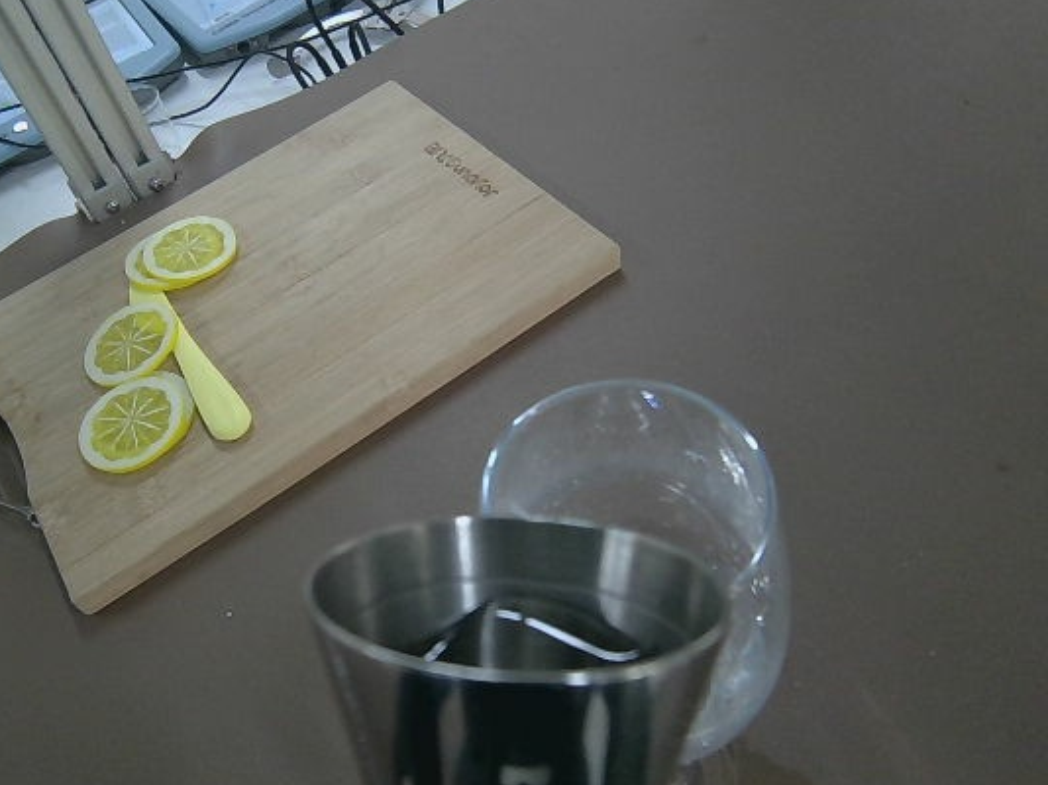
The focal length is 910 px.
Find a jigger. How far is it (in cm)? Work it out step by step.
Location: (466, 742)
Endpoints: (334, 683), (705, 683)
Size in the image = 705 − 334 = 371 px
Actual size ≈ 7.2 cm
Depth = focal length × actual size / size in the image = 910 × 7.2 / 371 = 17.7 cm
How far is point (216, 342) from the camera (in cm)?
50.8
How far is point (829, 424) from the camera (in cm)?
41.7
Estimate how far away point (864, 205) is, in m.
0.494
